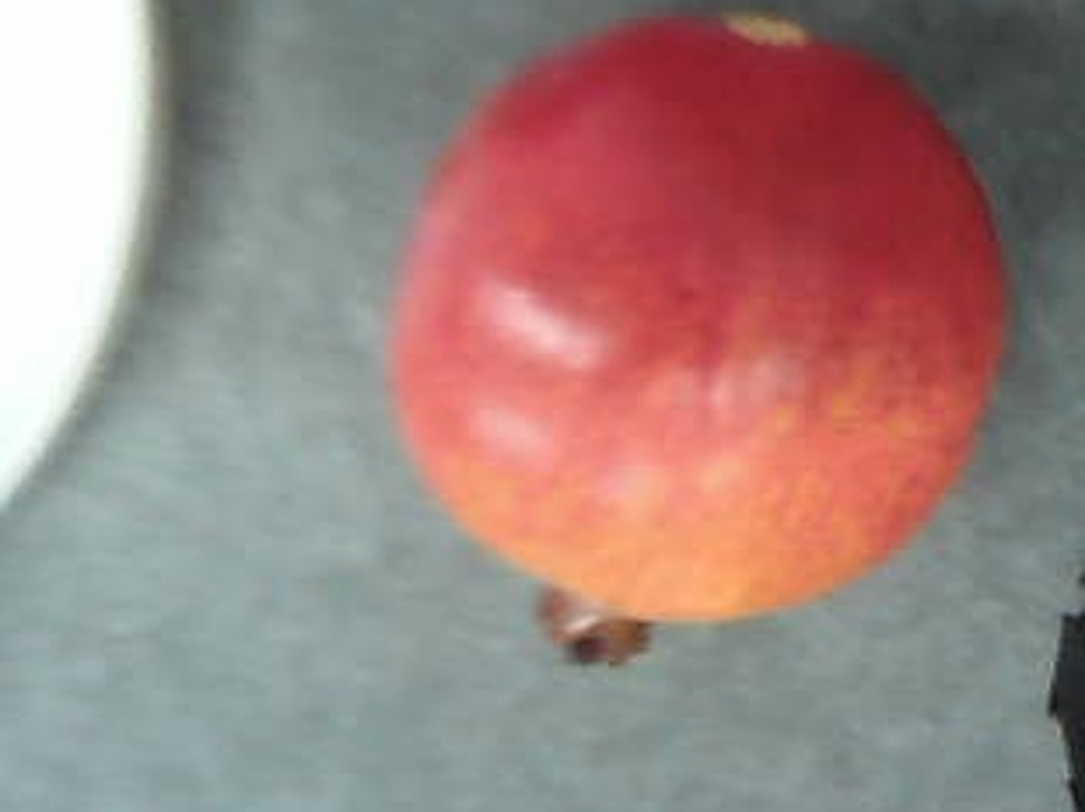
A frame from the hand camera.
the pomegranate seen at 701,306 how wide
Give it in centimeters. 7.7
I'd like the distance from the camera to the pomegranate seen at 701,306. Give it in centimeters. 17.8
